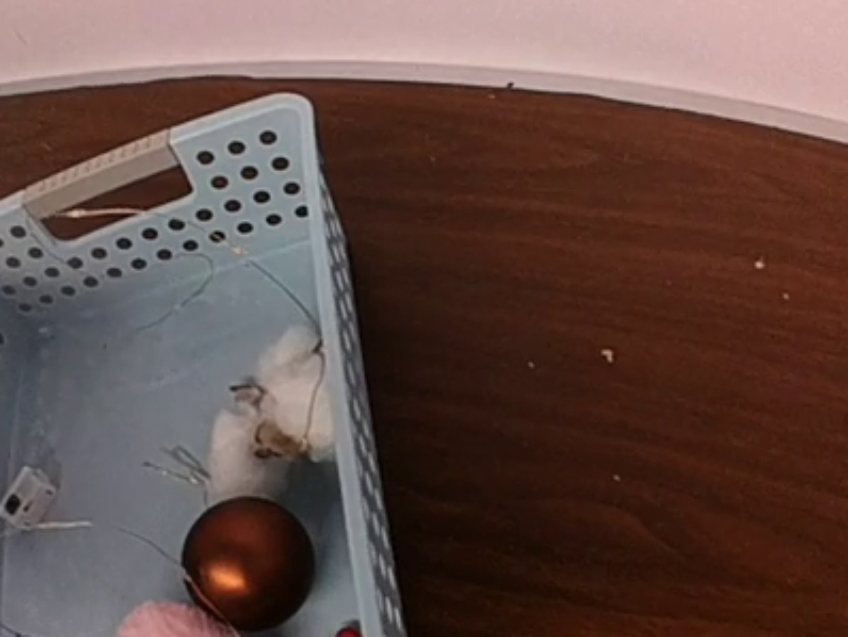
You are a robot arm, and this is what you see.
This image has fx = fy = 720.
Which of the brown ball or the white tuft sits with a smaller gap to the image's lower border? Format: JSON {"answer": "the brown ball"}
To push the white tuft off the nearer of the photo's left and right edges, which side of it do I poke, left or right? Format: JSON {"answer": "right"}
